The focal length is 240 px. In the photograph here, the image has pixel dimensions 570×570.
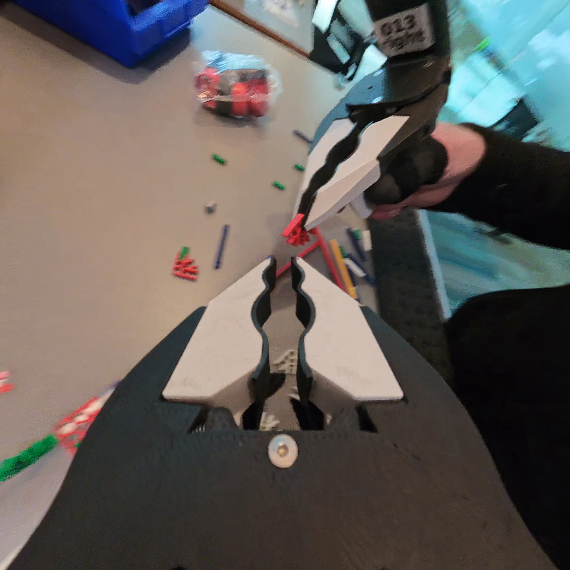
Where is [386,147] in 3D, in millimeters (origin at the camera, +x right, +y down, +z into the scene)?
(68, -92, 160)

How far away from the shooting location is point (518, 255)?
2.724 metres

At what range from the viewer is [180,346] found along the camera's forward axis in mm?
78

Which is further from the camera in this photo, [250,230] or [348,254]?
[348,254]

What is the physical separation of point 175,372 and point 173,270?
0.183 m

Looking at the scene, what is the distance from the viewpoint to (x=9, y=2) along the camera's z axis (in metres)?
0.282

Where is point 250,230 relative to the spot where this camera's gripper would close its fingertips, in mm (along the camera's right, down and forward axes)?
(-42, -50, 138)

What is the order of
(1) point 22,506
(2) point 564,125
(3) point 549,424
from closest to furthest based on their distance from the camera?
1. (1) point 22,506
2. (3) point 549,424
3. (2) point 564,125

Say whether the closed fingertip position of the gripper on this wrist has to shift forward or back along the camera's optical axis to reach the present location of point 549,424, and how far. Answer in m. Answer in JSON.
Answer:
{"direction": "forward", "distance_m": 0.061}

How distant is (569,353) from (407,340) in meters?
0.133

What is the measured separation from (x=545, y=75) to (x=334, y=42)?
253.0 centimetres

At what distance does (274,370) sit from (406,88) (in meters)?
0.256

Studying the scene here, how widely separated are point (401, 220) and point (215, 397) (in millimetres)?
398

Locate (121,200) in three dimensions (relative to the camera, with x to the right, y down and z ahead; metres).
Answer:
(-0.167, -0.086, 0.244)

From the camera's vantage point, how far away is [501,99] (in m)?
2.815

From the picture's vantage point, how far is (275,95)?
362mm

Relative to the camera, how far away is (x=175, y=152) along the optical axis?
0.292 meters

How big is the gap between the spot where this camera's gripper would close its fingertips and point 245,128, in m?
0.305

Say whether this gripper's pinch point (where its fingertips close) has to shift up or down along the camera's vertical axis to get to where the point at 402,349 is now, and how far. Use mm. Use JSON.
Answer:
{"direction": "down", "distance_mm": 36}

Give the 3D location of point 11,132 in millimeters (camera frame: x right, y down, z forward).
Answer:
(-261, -145, 228)

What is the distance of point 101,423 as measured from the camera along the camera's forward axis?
0.058 metres

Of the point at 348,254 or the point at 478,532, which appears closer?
the point at 478,532

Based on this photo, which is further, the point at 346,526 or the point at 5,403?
the point at 5,403

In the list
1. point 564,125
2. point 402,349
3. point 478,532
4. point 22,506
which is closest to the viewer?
point 478,532

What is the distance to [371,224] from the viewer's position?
36.6cm

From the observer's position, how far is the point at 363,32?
1.668 m

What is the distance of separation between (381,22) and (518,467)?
0.392m
